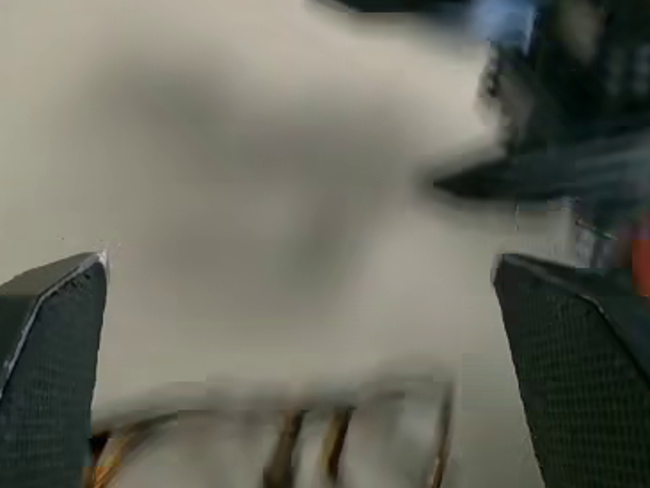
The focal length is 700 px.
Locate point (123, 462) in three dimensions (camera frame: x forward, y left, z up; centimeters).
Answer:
(17.9, 5.2, -5.7)

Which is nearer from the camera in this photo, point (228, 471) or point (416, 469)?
point (228, 471)

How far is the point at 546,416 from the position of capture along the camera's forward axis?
0.09 m

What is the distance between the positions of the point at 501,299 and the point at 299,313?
153 millimetres

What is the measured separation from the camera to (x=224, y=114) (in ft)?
0.98

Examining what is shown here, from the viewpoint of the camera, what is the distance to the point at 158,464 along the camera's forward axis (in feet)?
0.60

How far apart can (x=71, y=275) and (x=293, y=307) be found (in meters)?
0.17

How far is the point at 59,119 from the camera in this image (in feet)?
0.78

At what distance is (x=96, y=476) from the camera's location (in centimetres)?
17.2

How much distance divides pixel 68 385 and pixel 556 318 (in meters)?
0.06

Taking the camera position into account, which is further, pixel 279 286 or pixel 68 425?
pixel 279 286

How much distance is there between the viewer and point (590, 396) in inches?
3.15

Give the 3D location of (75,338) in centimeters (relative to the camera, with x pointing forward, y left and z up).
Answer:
(8.4, 3.1, -1.2)

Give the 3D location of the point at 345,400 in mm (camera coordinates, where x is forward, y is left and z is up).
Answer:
(239, -6, -52)

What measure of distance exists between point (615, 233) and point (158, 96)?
17.5cm

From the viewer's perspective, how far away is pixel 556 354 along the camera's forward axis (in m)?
0.09

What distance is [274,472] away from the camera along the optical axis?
205 millimetres

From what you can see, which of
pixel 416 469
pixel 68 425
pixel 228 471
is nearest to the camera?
pixel 68 425

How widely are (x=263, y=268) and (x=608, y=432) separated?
7.33 inches

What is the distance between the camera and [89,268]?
0.298 feet

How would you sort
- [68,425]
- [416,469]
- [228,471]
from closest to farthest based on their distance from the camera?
1. [68,425]
2. [228,471]
3. [416,469]

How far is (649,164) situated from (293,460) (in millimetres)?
139
